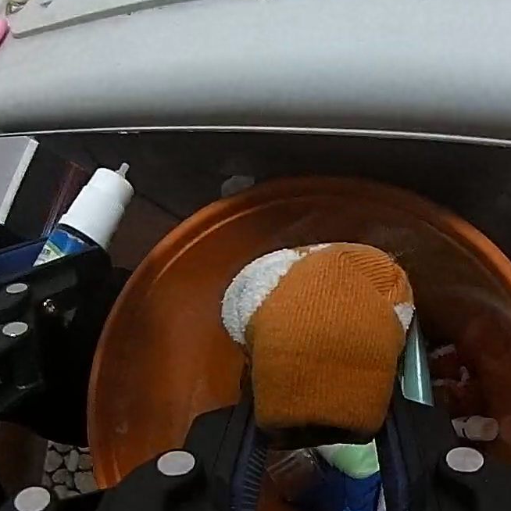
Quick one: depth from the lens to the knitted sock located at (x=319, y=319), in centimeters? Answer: 9.6
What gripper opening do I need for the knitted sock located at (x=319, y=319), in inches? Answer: 1.3
